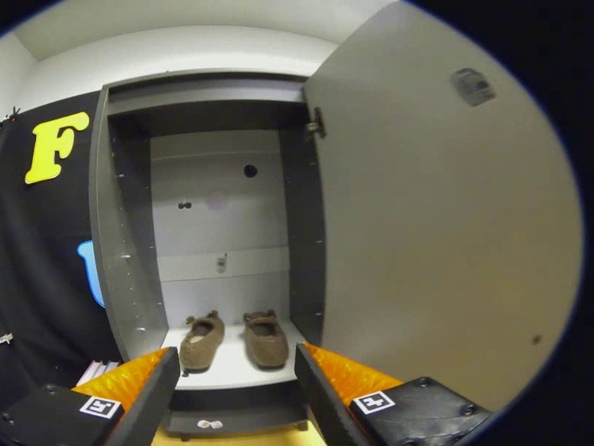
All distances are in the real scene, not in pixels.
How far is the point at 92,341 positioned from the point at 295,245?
32.48 inches

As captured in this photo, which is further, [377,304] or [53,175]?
[53,175]

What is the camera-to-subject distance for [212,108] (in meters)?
0.395

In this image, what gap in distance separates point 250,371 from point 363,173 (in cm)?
43.5

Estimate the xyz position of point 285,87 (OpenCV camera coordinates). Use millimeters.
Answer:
(-2, -295, 393)

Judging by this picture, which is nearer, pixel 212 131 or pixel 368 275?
pixel 368 275

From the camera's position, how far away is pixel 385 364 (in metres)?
0.243

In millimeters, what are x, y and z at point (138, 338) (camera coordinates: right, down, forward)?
(-280, 242, 320)

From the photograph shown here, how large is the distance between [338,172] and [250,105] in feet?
0.748

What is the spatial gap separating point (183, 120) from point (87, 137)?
0.533 meters

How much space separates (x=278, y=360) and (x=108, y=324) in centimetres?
64.6

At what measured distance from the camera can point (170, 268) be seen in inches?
21.86

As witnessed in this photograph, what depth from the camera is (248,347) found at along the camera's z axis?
1.536 ft

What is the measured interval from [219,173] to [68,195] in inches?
22.43

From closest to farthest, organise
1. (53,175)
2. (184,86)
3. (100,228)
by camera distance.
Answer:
(100,228) → (184,86) → (53,175)

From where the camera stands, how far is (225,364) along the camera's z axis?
1.273ft

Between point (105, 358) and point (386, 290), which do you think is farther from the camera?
point (105, 358)

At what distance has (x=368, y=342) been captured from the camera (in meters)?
0.283

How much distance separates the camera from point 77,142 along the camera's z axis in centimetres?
56.3

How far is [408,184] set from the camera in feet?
0.765

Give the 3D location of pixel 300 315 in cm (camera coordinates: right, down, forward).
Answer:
(1.8, 25.5, 54.8)

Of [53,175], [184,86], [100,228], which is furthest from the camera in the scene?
[53,175]

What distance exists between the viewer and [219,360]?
1.314ft
